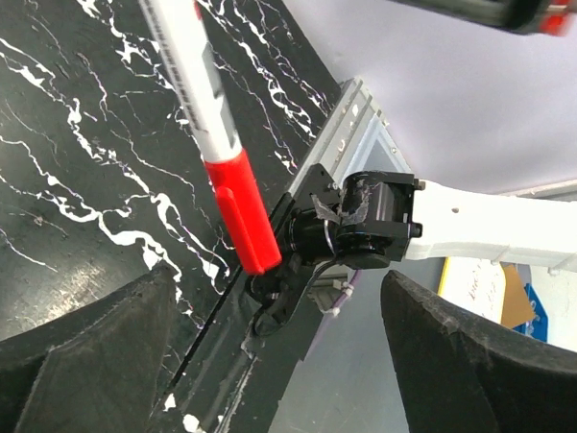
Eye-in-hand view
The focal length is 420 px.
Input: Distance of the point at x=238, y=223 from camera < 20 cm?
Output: Yes.
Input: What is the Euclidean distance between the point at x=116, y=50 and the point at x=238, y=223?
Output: Around 31.8 cm, point to point.
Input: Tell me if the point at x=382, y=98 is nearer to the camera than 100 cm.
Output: Yes.
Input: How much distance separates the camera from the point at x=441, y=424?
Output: The point at x=441, y=424 sits about 9.2 cm away.
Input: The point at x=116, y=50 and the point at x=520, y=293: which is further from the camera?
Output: The point at x=520, y=293, I'd say.
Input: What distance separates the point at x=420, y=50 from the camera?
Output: Roughly 56.6 cm.
